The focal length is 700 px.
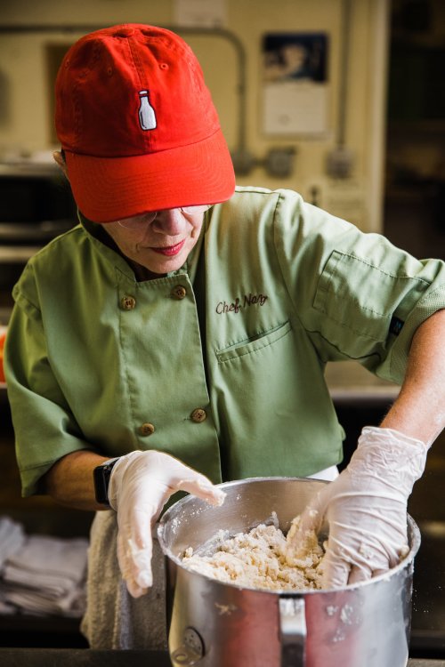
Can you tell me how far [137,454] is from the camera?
109 cm

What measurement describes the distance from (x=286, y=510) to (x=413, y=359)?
12.5 inches

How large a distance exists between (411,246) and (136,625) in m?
4.32

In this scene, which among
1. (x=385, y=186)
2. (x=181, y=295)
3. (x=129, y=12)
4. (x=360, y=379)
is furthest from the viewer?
(x=385, y=186)

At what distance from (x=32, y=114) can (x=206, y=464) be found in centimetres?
346

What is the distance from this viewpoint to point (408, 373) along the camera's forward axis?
1.14m

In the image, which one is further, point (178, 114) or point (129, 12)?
point (129, 12)

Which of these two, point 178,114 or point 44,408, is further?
point 44,408

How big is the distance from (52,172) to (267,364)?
2437 millimetres

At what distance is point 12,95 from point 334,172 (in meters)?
1.97

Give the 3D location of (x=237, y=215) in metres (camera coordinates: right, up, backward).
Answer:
(0.03, 0.21, -1.28)

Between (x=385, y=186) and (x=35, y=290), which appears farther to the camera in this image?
(x=385, y=186)

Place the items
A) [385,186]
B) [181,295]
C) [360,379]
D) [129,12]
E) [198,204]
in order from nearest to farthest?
[198,204] < [181,295] < [360,379] < [129,12] < [385,186]

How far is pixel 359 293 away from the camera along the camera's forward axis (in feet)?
3.93

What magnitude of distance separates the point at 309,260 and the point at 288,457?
1.21ft

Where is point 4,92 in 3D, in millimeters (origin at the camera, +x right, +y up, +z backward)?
(-1290, 1432, -4168)

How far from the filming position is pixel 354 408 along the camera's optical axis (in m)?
1.93

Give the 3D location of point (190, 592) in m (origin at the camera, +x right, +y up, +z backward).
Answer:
(-0.04, -0.29, -0.79)

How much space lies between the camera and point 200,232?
129 centimetres

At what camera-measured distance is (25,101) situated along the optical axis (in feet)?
13.7

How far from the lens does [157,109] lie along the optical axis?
1.03 m

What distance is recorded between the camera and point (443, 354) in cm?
112

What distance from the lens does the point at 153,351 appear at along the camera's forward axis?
49.8 inches
